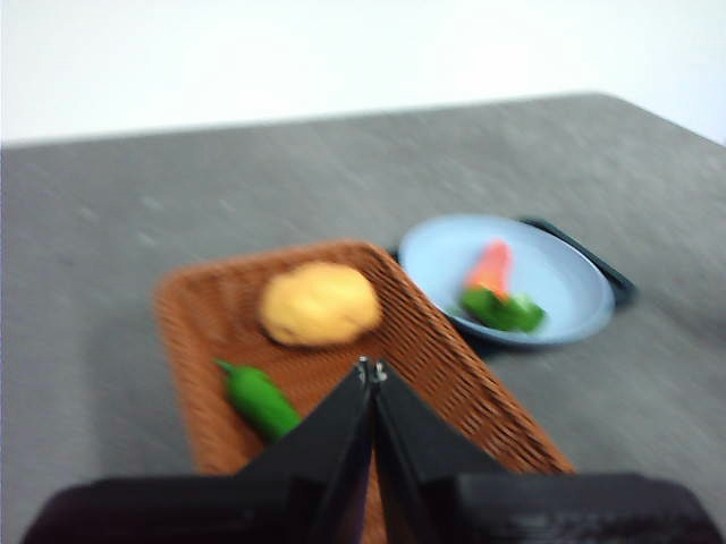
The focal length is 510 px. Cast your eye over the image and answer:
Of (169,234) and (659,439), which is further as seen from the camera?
(169,234)

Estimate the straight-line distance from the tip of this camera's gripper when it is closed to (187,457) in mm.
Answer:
267

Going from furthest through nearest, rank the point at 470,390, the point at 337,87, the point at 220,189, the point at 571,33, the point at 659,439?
the point at 571,33 > the point at 337,87 > the point at 220,189 > the point at 659,439 > the point at 470,390

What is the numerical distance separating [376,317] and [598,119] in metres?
0.778

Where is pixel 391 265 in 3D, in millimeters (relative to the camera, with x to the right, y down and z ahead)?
(18, -6, 440)

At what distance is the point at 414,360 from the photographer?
399 mm

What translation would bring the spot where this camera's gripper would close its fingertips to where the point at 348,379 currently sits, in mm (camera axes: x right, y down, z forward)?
(-5, -2, -15)

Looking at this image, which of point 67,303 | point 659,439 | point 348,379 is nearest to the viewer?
point 348,379

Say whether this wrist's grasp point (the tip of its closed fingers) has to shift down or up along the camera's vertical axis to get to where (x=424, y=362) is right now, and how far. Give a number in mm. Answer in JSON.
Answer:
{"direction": "down", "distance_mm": 41}

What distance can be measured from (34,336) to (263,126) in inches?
18.83

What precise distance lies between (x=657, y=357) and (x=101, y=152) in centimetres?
68.4

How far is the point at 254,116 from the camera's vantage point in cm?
79.1

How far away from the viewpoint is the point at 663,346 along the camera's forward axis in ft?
1.609

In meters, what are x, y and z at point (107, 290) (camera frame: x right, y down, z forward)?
(-0.240, 0.016, 0.471)

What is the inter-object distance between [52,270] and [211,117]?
1.196ft

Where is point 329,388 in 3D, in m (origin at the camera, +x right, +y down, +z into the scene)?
(-0.032, 0.089, 0.394)

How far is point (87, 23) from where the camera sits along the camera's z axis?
0.625 meters

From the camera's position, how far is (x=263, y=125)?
79.8 cm

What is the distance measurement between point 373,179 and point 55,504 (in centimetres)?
66.3

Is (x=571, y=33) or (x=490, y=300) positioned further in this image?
(x=571, y=33)

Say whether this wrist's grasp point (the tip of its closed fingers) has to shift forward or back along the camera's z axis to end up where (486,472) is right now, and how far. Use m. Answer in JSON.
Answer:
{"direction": "back", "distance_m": 0.054}

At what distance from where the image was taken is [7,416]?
0.358 meters

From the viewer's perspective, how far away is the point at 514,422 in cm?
32.7

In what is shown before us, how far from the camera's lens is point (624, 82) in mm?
1111

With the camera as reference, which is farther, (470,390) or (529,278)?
(529,278)

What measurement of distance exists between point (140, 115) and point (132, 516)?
2.513 feet

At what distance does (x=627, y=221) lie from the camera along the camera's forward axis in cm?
67.7
